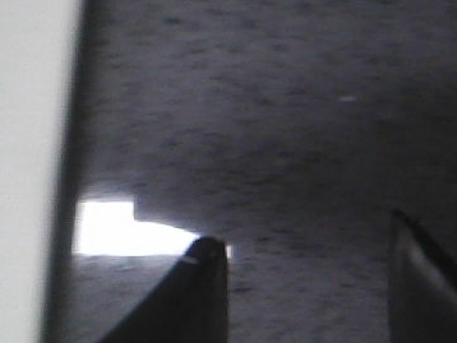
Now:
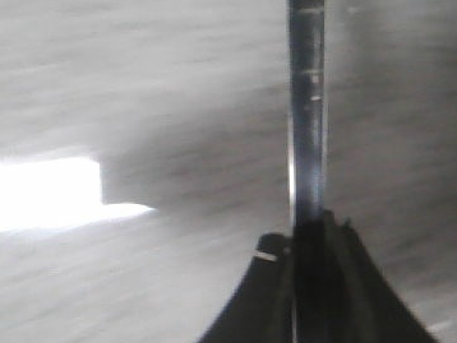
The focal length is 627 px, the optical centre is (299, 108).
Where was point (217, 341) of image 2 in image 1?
on the gripper
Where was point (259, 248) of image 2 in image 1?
on the gripper
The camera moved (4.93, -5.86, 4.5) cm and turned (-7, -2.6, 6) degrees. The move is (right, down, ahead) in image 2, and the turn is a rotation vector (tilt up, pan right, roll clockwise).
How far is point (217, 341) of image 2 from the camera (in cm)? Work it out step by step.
In image 1: it moves with the camera, so can't triangulate
Estimated depth: about 7.9 cm
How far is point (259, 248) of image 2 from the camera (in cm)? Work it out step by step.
In image 1: it moves with the camera, so can't triangulate
Estimated depth: about 10.6 cm
